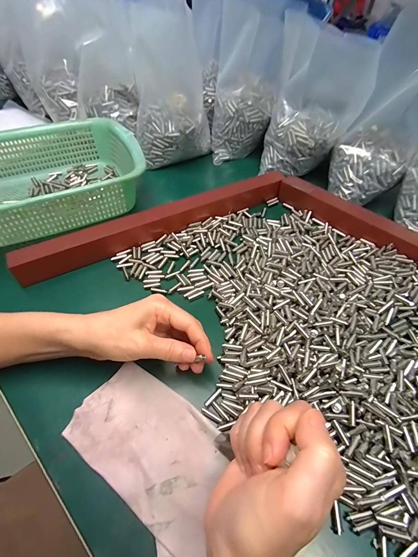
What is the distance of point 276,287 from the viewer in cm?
33.9

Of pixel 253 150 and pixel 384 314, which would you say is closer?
pixel 384 314

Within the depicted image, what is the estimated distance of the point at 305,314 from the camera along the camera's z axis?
0.314m

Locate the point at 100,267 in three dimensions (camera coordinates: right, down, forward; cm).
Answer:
(-14.6, -1.5, 38.1)

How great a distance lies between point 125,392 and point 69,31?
0.678 meters

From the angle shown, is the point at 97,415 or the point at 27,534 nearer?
the point at 97,415

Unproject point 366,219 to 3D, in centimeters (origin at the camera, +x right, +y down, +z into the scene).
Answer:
(22.2, -8.2, 39.9)

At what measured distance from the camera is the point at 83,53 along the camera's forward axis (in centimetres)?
45.3

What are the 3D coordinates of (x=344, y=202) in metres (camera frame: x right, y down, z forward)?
(0.196, -0.110, 0.412)

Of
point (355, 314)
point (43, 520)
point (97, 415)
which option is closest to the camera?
point (97, 415)

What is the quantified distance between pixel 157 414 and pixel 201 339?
0.272 ft

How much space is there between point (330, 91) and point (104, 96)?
37.3cm

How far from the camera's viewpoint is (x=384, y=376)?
27.8 centimetres

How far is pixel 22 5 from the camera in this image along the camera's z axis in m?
0.570

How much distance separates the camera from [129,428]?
256mm

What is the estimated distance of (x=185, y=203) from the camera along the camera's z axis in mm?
401

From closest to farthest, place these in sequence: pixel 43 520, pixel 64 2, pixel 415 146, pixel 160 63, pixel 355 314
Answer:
pixel 355 314 < pixel 43 520 < pixel 415 146 < pixel 160 63 < pixel 64 2

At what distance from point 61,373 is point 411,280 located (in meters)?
0.413

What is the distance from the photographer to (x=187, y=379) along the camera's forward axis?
30.0 cm

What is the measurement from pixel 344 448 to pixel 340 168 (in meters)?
0.375

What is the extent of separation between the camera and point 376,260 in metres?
0.367

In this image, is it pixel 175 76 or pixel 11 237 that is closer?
pixel 11 237

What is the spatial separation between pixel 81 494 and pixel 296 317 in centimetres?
25.5
